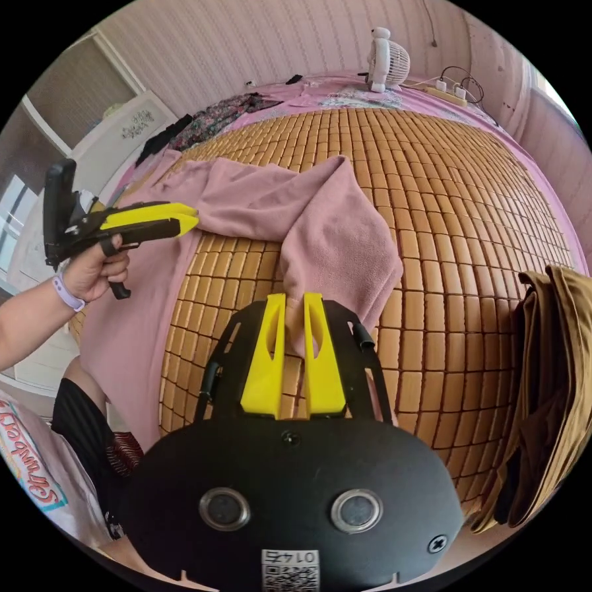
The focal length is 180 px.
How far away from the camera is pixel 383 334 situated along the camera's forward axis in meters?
0.150

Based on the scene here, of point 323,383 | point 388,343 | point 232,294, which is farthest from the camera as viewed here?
point 232,294

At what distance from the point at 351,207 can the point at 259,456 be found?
0.194 metres

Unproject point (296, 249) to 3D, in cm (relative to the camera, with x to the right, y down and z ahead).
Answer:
(0.1, -4.2, 16.2)

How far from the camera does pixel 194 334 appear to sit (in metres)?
0.196

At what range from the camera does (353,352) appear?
0.077 m

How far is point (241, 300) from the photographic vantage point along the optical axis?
193 millimetres

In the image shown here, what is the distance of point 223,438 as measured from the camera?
43 mm

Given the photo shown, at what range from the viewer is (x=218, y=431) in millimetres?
45

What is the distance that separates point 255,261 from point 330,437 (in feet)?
0.614

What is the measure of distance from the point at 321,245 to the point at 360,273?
4.3cm

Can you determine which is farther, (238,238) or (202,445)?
(238,238)

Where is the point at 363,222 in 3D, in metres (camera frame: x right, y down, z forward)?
(0.063, -0.068, 0.158)

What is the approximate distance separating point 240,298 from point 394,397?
17.7 cm

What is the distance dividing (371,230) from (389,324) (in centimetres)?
8.5

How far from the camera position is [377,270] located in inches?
5.73

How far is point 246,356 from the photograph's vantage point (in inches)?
2.98

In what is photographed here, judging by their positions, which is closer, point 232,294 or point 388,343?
point 388,343

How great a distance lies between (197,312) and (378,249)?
0.206 metres

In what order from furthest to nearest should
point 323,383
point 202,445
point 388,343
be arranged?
point 388,343, point 323,383, point 202,445

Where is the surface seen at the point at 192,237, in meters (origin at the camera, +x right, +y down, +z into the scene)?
(-0.151, -0.085, 0.237)

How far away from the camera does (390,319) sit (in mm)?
152

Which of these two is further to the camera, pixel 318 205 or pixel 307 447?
pixel 318 205
